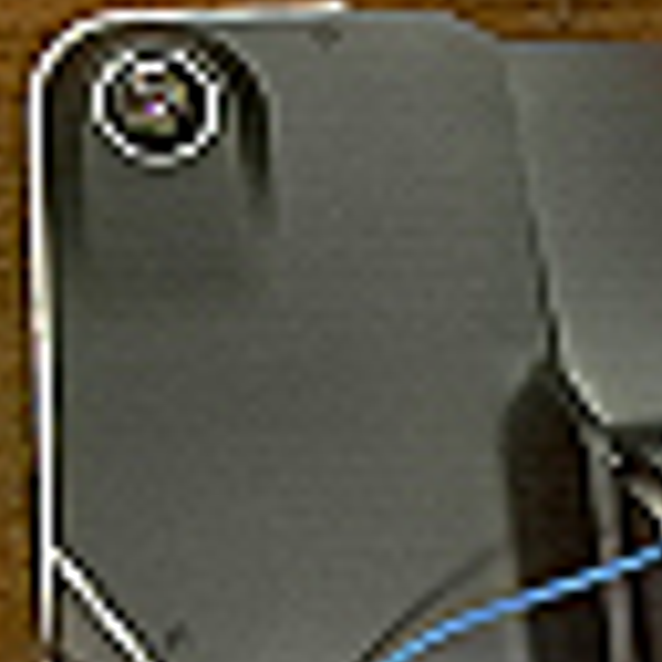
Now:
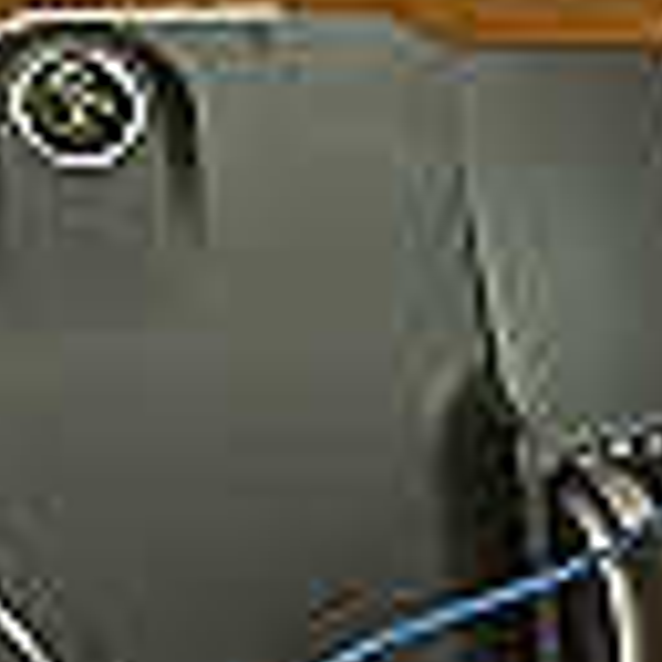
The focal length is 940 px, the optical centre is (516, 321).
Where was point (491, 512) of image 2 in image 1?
[561, 502]
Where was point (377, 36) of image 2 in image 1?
[441, 33]
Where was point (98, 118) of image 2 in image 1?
[176, 117]
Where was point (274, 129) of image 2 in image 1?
[341, 127]
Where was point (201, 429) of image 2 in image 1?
[276, 421]
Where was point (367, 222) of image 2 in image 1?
[433, 218]
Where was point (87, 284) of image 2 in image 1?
[166, 280]
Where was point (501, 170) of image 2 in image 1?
[561, 165]
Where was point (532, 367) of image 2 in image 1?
[594, 359]
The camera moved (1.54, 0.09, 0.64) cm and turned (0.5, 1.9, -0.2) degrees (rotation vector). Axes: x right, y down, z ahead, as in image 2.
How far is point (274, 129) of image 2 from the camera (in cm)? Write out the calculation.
In image 1: (341, 127)
Lens distortion: small
Without the rotation = (341, 127) rotated by (-0.5, -1.9, 0.2) degrees = (310, 134)
Disparity in x = 310 − 274 = 36 px
Pixels from centre = 310 − 516 = -206 px
Depth = (focal length × move right − pixels from centre × move ahead) / disparity = (940 × 1.54 − (-206) × 0.64) / 36 = (1447.6 − (-131.84)) / 36 = 1579.44 / 36 = 43.9 cm
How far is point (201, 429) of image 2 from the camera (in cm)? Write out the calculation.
In image 1: (276, 421)
Lens distortion: small
Without the rotation = (276, 421) rotated by (-0.5, -1.9, 0.2) degrees = (242, 429)
Disparity in x = 242 − 201 = 41 px
Pixels from centre = 242 − 516 = -274 px
Depth = (focal length × move right − pixels from centre × move ahead) / disparity = (940 × 1.54 − (-274) × 0.64) / 41 = (1447.6 − (-175.36)) / 41 = 1622.96 / 41 = 39.6 cm
